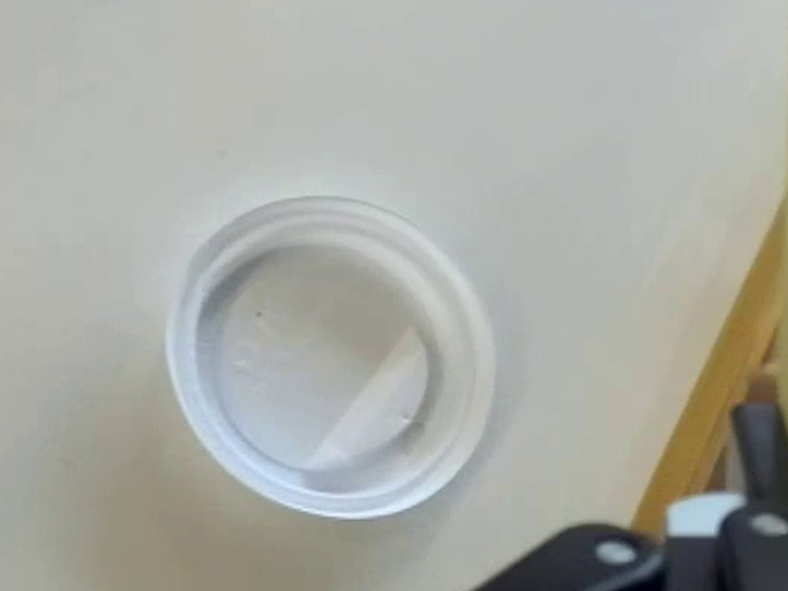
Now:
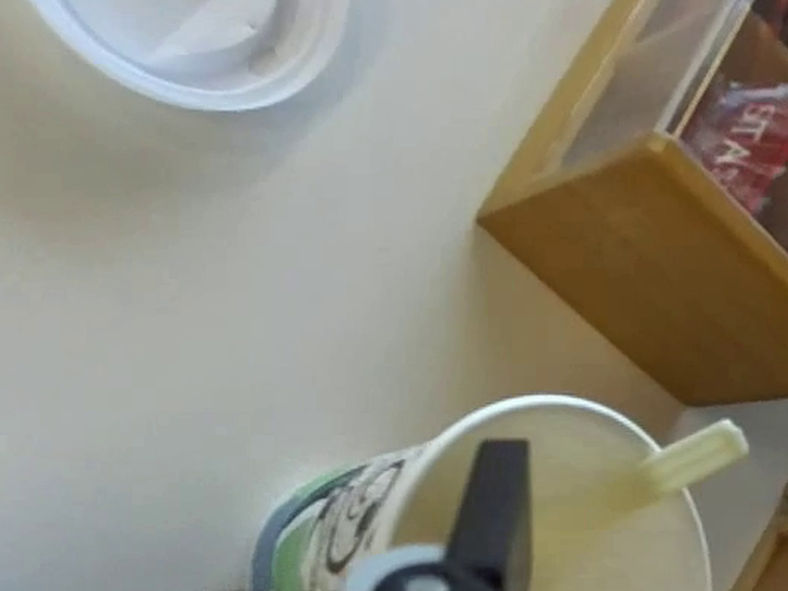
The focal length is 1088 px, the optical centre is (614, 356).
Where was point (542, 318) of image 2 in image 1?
out of view
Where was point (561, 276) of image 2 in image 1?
out of view
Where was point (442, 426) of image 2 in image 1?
out of view
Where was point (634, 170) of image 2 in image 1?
out of view
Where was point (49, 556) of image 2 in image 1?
out of view
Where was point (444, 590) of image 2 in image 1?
on the gripper
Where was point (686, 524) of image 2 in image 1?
out of view
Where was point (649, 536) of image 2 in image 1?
out of view
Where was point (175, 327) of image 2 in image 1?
out of view
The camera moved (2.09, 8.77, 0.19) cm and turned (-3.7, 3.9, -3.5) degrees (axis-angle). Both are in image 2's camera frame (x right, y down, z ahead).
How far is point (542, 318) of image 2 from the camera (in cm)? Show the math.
Same point in image 1: out of view, so can't triangulate
Depth ≈ 37.8 cm
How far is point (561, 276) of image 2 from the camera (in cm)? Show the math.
Same point in image 1: out of view, so can't triangulate
Depth ≈ 36.9 cm
